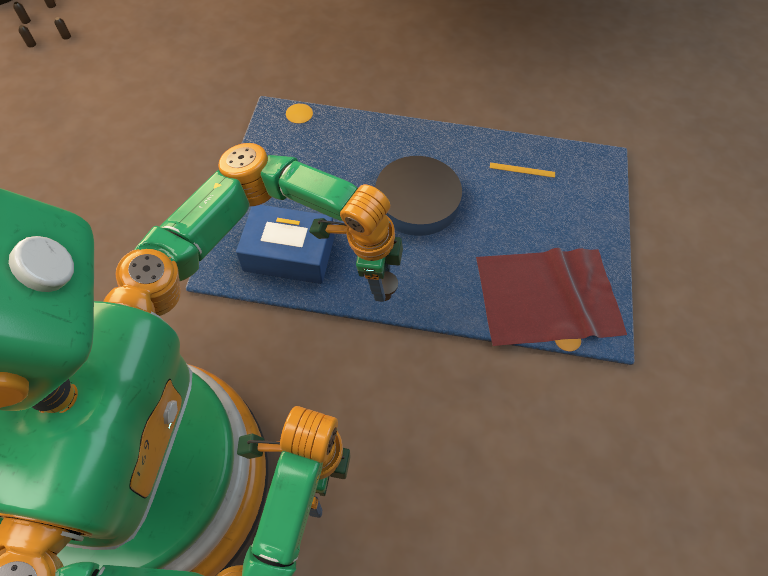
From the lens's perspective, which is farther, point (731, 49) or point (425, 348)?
point (731, 49)

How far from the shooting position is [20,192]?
1.433 metres

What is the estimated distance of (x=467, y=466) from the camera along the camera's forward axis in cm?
114.0

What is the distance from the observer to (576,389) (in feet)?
4.004

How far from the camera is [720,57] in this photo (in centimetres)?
172.5

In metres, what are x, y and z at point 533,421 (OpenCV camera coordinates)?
(0.293, 0.262, 1.186)

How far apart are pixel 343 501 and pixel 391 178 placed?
71.7 centimetres

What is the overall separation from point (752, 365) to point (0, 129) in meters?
1.846

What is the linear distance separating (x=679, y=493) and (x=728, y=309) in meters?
0.438

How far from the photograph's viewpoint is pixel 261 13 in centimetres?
177.6

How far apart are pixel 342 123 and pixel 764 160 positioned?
1.078m

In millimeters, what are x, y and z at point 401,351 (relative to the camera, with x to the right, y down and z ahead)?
(36, 132, 1253)

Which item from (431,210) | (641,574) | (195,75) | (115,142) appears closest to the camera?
(641,574)

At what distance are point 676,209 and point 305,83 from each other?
3.290 ft

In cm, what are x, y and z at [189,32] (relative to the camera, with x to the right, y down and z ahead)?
(-55.6, -73.1, 172.7)

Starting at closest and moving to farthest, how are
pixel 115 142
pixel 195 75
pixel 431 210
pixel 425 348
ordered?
pixel 425 348, pixel 431 210, pixel 115 142, pixel 195 75

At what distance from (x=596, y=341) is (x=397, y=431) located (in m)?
0.457

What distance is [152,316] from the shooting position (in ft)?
2.365

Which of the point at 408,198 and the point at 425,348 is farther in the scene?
the point at 408,198

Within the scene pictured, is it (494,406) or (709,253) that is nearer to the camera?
(494,406)

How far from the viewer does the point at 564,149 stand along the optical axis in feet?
4.987

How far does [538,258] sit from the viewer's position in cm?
135.6

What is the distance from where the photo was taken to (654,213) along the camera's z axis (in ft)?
4.739
